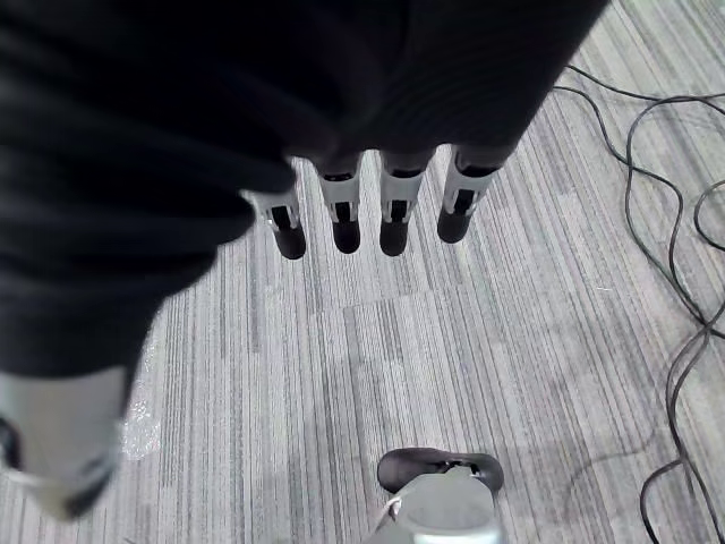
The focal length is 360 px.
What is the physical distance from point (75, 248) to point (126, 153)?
42 mm

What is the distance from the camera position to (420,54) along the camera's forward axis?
0.225 feet

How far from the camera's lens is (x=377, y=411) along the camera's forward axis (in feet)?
1.90

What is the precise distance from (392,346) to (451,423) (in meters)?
0.15

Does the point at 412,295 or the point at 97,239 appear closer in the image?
the point at 97,239

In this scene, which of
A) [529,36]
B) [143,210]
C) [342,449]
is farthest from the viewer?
[342,449]

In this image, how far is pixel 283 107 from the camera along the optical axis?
0.07 metres

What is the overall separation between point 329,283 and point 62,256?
562mm

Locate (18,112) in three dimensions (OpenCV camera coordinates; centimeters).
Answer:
(-5.7, -3.1, 6.1)

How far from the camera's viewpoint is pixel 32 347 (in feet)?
0.33

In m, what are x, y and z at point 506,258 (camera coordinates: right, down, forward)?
(0.283, -0.054, 0.628)

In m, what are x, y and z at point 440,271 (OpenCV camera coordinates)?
(0.167, -0.033, 0.632)

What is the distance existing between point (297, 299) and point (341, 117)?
1.908 ft

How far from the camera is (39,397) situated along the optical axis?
0.11 metres

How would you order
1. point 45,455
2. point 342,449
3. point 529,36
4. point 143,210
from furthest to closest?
point 342,449 > point 45,455 > point 143,210 > point 529,36

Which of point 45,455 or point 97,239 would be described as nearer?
point 97,239

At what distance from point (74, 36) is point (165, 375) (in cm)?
69.4

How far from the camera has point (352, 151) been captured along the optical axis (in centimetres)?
10.3

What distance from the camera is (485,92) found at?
7.9cm

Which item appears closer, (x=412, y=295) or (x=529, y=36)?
(x=529, y=36)

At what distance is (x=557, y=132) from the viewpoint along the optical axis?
0.69 m

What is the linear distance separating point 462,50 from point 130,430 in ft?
2.50

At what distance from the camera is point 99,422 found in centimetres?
13.0
